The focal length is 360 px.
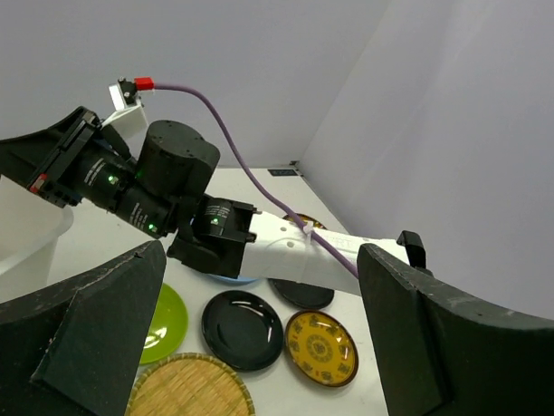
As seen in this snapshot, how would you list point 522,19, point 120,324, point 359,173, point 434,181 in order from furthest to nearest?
1. point 359,173
2. point 434,181
3. point 522,19
4. point 120,324

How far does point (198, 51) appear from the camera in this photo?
2.453ft

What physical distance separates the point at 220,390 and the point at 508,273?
0.645m

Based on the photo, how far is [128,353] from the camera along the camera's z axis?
116 mm

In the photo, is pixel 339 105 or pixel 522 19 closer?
pixel 522 19

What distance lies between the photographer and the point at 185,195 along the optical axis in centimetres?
34.7

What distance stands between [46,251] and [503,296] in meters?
0.863

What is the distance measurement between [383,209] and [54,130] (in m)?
0.814

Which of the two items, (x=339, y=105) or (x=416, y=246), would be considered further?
(x=339, y=105)

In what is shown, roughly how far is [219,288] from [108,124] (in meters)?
0.391

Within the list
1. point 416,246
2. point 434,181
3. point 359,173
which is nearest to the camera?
point 416,246

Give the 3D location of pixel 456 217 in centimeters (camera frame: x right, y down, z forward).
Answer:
(42.2, 2.3, 83.6)

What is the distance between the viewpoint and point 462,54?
798mm

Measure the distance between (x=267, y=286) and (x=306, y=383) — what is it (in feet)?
0.650

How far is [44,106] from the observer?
2.187 feet

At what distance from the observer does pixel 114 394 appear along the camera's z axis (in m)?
0.106

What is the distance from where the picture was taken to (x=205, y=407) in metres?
0.489

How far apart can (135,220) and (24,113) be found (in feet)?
1.588

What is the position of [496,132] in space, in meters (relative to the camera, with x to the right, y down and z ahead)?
(0.468, -0.160, 0.757)

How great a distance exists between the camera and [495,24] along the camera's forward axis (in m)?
0.744

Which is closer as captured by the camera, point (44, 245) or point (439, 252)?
point (44, 245)

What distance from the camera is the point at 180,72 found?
2.502ft

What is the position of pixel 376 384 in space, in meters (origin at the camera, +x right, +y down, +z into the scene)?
(0.184, 0.327, 0.655)
